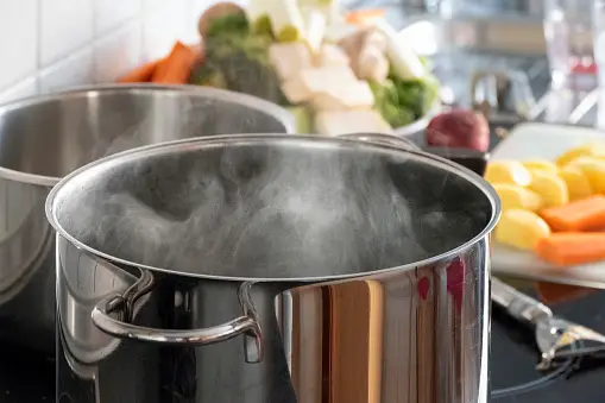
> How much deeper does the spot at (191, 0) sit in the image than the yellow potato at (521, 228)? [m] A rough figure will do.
Roughly 0.3 m
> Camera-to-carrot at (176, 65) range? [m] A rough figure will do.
Roughly 1.6 m
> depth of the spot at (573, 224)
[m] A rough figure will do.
Roughly 1.5 m
